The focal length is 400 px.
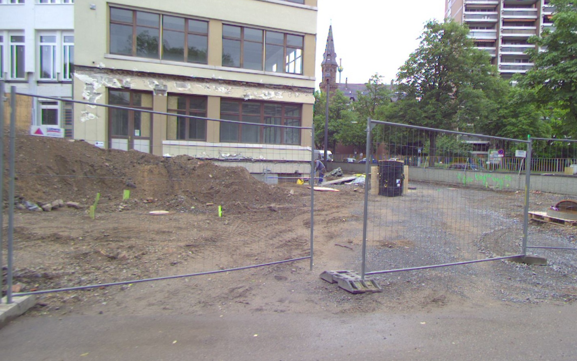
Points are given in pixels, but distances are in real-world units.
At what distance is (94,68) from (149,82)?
2.69 metres

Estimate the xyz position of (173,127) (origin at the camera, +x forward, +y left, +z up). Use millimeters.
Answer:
(22998, 6476, 2864)

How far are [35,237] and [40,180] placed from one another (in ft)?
15.6

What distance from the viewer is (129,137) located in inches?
873

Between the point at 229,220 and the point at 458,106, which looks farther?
the point at 458,106

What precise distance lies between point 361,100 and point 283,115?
839 inches

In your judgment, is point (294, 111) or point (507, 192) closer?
point (507, 192)

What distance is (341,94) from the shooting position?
167 ft

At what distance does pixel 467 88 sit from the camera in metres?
28.6

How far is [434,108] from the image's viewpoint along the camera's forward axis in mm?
33984

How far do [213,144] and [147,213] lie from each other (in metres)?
14.5

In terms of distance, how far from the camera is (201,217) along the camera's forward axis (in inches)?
349

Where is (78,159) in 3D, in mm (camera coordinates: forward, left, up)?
(12048, 6120, 588)

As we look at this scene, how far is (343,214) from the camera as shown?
33.2 feet

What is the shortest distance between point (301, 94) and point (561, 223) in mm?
17974

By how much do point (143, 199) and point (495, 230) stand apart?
356 inches

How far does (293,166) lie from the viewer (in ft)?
82.3

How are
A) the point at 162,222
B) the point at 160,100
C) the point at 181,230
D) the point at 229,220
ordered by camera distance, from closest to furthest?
1. the point at 181,230
2. the point at 162,222
3. the point at 229,220
4. the point at 160,100

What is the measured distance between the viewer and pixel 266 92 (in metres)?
24.1

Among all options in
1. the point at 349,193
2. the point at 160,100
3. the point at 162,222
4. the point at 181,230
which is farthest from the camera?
the point at 160,100

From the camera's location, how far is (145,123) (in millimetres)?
22483

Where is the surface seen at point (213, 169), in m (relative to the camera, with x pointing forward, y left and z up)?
(13.33, 2.45, 0.33)

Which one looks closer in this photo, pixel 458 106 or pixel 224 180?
pixel 224 180
